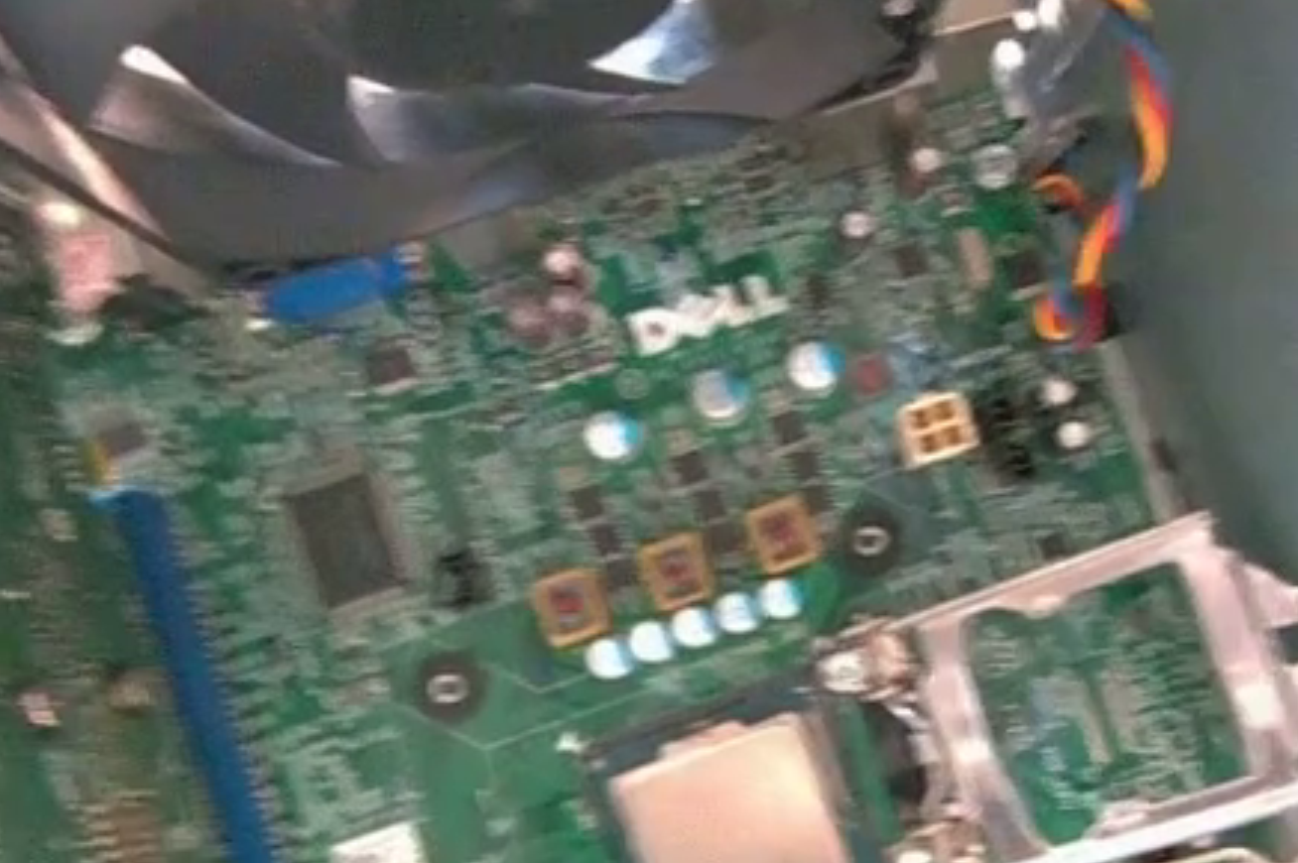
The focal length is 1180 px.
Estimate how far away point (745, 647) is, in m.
0.20
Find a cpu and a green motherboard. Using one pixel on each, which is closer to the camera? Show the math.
Cpu: pixel (727, 834), depth ≈ 19.4 cm
Green motherboard: pixel (43, 760), depth ≈ 14.5 cm
Comparison: 14.5 < 19.4
Closer to the camera: green motherboard
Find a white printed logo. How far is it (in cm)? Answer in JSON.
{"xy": [689, 325], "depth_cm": 20.6}
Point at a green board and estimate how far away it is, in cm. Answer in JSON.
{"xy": [459, 522], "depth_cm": 20.0}
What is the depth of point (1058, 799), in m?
0.21
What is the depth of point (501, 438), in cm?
20.2
